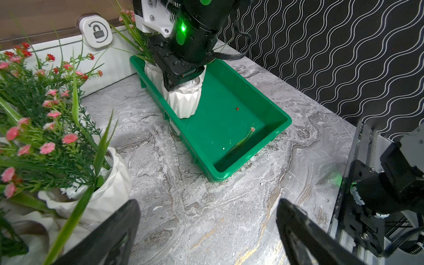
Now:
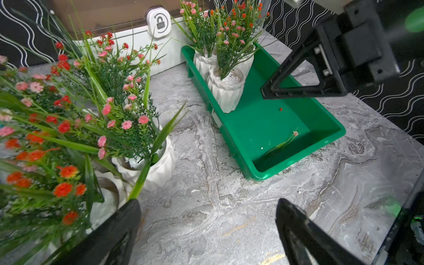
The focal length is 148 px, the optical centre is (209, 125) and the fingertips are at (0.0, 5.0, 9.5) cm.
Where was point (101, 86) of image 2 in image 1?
[12, 105]
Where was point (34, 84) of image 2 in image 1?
out of view
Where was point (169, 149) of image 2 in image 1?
[119, 167]
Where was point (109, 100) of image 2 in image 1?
[21, 122]
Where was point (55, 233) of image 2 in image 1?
out of view
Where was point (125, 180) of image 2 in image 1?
[61, 217]
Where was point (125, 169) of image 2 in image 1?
[59, 202]
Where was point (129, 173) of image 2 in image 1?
[63, 207]
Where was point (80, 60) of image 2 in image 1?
out of view
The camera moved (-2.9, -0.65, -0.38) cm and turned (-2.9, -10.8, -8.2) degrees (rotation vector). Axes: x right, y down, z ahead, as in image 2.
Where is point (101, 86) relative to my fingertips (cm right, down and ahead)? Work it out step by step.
In image 1: (12, 105)
Lens distortion: small
Without the rotation = (12, 105) rotated by (2.9, 10.8, 8.2) degrees = (77, 81)
Disparity in x = 77 - 101 = -24 px
Pixels from centre = 77 - 209 = -132 px
Depth = (focal length * move right - pixels from centre * move ahead) / disparity = (148 * (-2.9) - (-132) * (-0.38)) / (-24) = (-429.2 - 50.16) / (-24) = -479.36 / (-24) = 20.0 cm
Right of the camera ~ -14.6 cm
Down from the camera ~ -5.0 cm
From the fingertips = (right, down, depth) - fingertips = (-14.6, -5.0, 20.0) - (0.0, 5.0, 9.5) = (-14.6, -10.0, 10.5) cm
Would closing now pinch that exact spot? no
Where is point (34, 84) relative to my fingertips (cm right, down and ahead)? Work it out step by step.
In image 1: out of view, so can't triangulate
Depth by eye ~ 15.6 cm
Right of the camera ~ -18.5 cm
Down from the camera ~ -4.0 cm
From the fingertips = (right, down, depth) - fingertips = (-18.5, -4.0, 15.6) - (0.0, 5.0, 9.5) = (-18.5, -9.0, 6.1) cm
Would closing now pinch that exact spot? no
